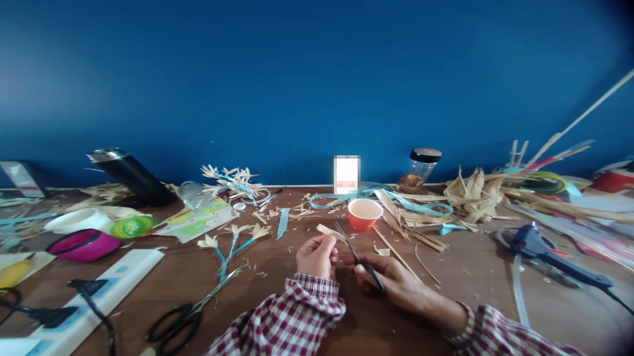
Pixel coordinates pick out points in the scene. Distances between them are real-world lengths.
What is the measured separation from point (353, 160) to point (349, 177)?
68 millimetres

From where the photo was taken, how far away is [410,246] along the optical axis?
0.337m

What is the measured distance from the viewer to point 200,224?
0.388 m

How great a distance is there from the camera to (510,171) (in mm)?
459

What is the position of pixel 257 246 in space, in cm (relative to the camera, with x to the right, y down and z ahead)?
(-13.9, 19.9, 34.4)

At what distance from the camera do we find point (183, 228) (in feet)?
1.246

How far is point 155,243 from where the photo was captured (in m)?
0.353

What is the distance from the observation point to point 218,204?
1.493 ft

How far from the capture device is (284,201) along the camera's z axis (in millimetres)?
476

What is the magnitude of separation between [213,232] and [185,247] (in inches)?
2.34

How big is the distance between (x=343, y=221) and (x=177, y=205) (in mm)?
494

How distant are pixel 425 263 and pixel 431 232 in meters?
0.100

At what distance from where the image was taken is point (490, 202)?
1.249ft

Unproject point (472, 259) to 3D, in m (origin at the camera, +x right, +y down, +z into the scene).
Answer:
(0.307, 0.214, 0.312)

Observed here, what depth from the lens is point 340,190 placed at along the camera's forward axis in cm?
47.4

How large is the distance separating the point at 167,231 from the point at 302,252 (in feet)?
1.152

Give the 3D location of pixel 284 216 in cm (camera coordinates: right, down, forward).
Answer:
(-9.5, 13.1, 41.7)

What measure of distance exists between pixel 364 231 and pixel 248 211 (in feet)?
1.061
